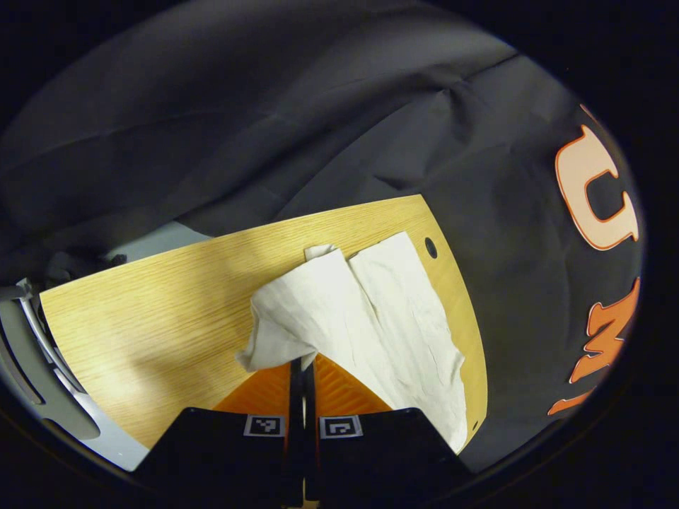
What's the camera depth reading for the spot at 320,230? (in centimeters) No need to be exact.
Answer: 30 centimetres
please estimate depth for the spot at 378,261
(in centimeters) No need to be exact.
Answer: 35 centimetres
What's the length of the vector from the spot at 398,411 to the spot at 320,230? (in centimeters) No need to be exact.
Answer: 26 centimetres
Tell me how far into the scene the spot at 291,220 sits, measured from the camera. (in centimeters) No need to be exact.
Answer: 27 centimetres
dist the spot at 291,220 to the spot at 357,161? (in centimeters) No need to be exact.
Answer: 37 centimetres
